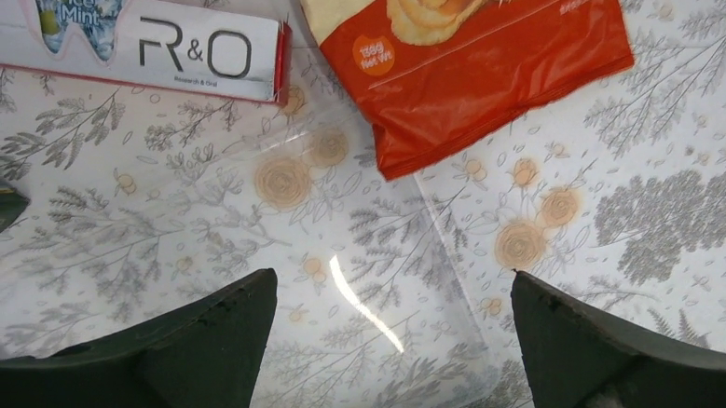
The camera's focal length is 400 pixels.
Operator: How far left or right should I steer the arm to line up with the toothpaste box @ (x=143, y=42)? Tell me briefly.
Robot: Probably 13.8 centimeters to the left.
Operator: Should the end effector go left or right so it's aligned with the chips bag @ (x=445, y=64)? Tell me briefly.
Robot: Hmm, right.
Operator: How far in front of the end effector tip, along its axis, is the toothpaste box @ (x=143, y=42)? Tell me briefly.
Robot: About 13.8 centimeters, forward only.
